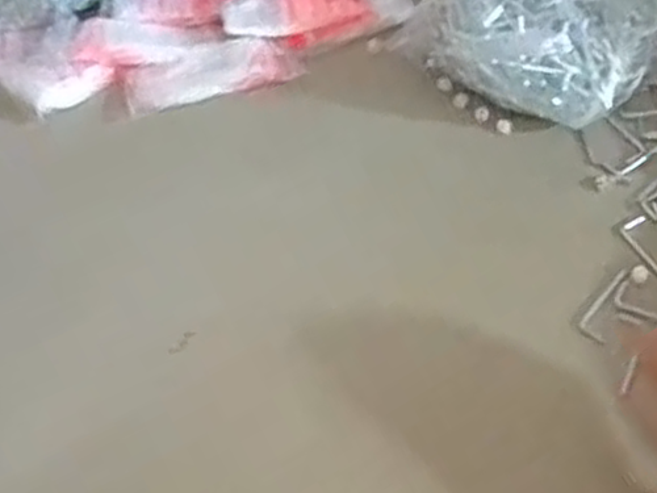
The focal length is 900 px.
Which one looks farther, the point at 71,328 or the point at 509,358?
the point at 71,328

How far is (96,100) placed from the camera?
2.521ft

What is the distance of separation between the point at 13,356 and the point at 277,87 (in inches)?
11.36

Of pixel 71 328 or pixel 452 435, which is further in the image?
pixel 71 328

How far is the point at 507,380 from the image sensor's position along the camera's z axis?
55.8cm

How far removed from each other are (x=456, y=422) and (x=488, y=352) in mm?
56

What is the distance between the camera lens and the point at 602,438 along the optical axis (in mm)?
510

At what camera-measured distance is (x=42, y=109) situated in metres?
0.77

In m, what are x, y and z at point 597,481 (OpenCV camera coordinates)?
(0.155, 0.136, 0.493)

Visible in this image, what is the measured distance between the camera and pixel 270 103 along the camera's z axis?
735 millimetres

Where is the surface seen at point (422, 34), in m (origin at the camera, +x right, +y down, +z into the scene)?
(0.082, -0.176, 0.767)

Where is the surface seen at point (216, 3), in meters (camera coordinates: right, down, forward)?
(-0.092, -0.208, 0.823)

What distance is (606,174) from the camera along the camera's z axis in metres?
0.65

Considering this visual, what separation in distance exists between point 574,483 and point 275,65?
42.6 centimetres

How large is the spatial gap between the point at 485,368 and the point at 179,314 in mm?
211

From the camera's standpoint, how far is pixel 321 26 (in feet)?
2.59

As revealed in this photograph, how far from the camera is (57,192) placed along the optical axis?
0.71 metres

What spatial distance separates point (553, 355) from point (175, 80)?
39.4 cm

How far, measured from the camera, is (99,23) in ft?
2.68

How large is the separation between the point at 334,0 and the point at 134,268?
300 mm
